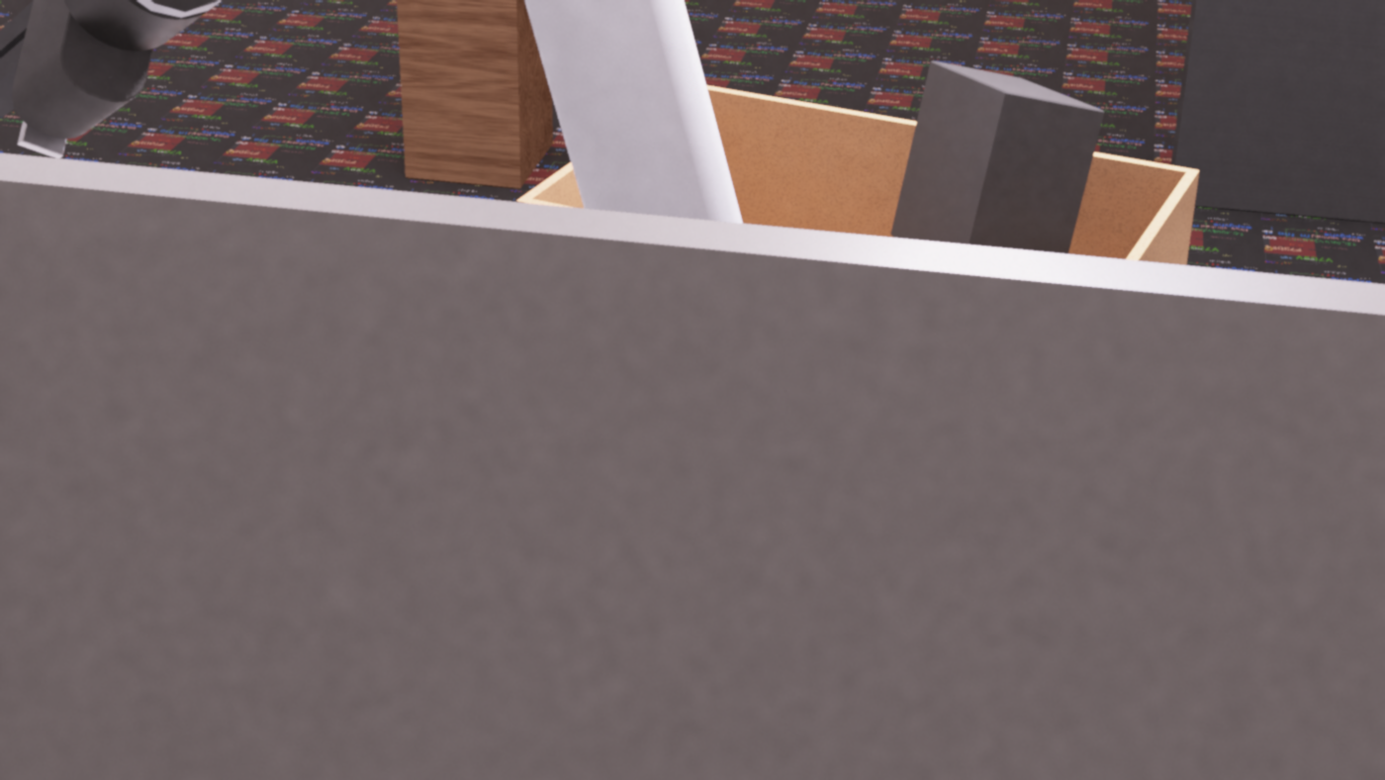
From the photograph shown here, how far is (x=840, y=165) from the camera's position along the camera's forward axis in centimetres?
120.2

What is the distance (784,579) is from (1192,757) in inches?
5.29

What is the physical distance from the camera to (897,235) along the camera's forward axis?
1124 mm

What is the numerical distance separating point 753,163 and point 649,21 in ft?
1.414

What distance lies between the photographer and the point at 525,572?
25.86 inches

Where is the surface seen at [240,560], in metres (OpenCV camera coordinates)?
(-0.144, 0.055, 0.677)

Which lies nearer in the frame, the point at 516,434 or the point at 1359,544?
the point at 1359,544

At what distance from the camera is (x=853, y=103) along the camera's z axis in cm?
370.6

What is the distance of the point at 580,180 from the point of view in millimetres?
827

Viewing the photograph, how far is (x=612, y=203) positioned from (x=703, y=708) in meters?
0.231

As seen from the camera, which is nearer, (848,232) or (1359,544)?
(1359,544)

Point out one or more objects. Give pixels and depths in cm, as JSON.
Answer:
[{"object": "box", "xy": [995, 162], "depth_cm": 101.4}]

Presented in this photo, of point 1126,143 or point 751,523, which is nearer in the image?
point 751,523

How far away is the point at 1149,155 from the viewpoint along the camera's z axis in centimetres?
350.7

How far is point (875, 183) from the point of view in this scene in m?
1.197

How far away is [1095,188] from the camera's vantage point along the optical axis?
1142mm

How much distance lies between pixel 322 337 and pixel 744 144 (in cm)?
61.9

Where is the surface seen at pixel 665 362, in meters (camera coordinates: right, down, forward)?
(-0.008, -0.008, 0.613)
